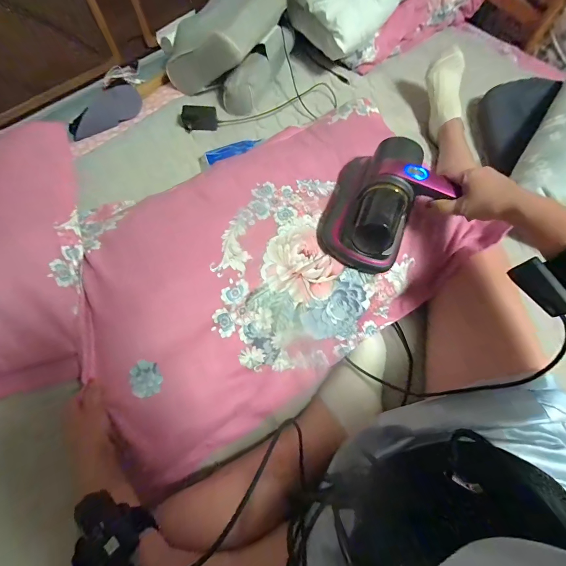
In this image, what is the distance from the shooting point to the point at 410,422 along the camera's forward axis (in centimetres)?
46.8

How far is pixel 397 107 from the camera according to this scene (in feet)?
2.53

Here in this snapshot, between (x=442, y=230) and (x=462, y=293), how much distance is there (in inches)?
4.49

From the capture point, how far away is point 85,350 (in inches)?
18.97

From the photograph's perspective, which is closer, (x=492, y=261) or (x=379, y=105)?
(x=492, y=261)

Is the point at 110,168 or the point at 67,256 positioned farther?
the point at 110,168

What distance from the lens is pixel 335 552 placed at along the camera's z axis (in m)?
0.38

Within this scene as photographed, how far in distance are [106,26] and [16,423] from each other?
87.4 cm

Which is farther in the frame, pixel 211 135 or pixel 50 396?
pixel 211 135

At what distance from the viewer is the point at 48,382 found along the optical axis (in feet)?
1.58

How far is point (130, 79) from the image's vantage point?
741 mm

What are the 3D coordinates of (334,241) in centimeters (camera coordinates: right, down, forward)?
(8.1, -6.7, 47.6)

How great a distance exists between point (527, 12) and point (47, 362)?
60.87 inches

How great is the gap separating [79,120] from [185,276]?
51.0 centimetres

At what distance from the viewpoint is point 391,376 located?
557mm

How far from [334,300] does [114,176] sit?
536 mm

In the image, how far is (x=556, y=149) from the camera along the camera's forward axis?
561mm

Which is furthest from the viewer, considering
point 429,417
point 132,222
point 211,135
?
point 211,135

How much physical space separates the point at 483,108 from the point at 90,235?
96.2cm

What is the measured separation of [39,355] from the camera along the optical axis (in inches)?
18.96

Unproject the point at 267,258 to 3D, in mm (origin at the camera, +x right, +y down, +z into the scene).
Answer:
(-25, -40, 485)

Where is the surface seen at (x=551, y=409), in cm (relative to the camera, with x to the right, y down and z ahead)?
(34.9, 16.3, 40.5)

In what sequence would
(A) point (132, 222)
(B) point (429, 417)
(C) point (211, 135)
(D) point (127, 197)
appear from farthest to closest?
(C) point (211, 135) → (D) point (127, 197) → (A) point (132, 222) → (B) point (429, 417)
